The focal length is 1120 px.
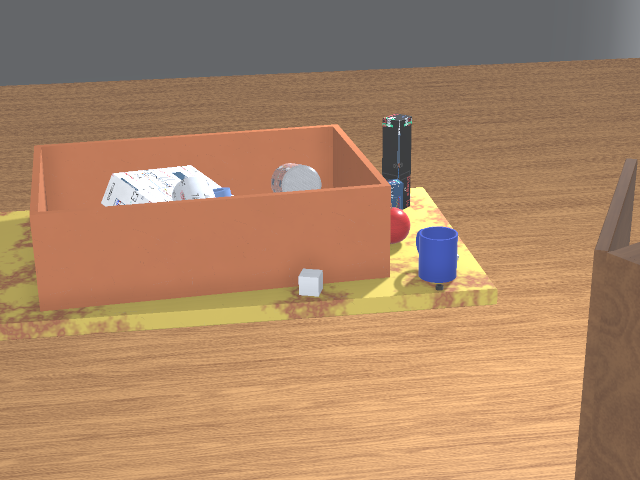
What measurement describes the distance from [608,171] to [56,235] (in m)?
3.512

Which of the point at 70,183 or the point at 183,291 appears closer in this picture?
the point at 183,291

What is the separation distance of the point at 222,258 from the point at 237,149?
40.3 centimetres

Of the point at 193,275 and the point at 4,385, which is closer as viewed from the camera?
the point at 193,275

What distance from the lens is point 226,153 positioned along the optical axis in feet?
7.304

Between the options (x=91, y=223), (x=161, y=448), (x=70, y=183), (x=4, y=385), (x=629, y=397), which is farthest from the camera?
(x=4, y=385)

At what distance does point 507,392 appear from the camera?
3.075m

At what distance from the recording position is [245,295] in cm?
190.1

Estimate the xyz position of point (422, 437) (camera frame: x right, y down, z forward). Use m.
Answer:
(0.263, 0.506, 2.863)

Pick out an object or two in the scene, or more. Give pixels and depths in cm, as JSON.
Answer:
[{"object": "can", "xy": [294, 178], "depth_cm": 202.1}, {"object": "cube", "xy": [310, 282], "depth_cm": 188.7}]

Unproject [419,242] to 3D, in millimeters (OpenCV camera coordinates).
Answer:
(173, 4, 1945)

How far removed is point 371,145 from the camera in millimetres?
5280

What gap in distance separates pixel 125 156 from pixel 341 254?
524mm

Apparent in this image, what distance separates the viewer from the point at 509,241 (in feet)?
13.517

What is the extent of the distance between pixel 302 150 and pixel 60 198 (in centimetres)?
48.8

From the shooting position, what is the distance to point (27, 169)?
4.992 meters

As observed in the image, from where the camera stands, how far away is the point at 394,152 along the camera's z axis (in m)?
2.232

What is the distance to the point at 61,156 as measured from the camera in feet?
7.078
